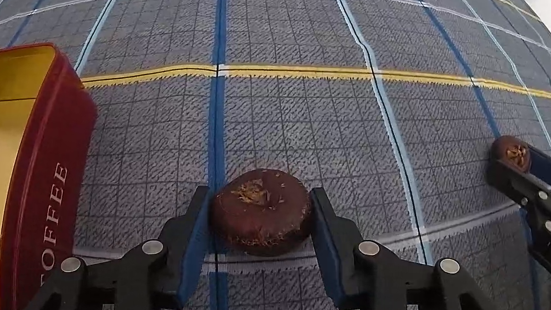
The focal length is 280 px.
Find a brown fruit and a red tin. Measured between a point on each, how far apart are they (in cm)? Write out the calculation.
Brown fruit: at (262, 211), depth ≈ 9.8 cm
Red tin: at (48, 177), depth ≈ 9.4 cm
Offset across the image ≈ 9.2 cm
Depth offset = 9.8 - 9.4 = 0.4 cm
Straight-line distance = √(offset across the image² + depth offset²) = √(9.2² + 0.4²) = 9.2 cm
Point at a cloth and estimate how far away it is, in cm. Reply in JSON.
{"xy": [304, 31], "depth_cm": 19.7}
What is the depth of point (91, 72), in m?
0.163
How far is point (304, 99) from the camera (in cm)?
16.3
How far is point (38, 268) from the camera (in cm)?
7.5
